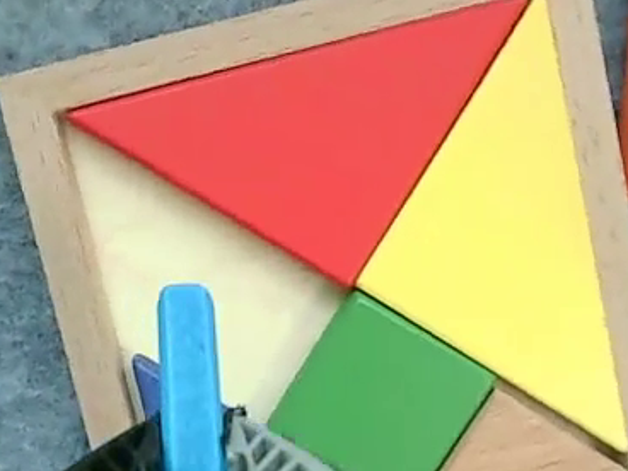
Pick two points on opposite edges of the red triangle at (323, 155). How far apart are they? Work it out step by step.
True span ≈ 4.8 cm
Endpoints: (297, 52), (355, 280)
Apparent span = √((355 − 297)² + (280 − 52)²) = 235 px
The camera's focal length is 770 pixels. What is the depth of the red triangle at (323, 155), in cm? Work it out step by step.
Depth = focal length × true span / apparent span = 770 × 4.8 / 235 = 15.7 cm
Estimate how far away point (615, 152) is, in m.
0.16
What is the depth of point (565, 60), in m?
0.15
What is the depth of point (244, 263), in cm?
16.7
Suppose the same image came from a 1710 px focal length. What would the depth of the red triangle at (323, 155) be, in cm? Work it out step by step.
Depth = focal length × true span / apparent span = 1710 × 4.8 / 235 = 34.9 cm
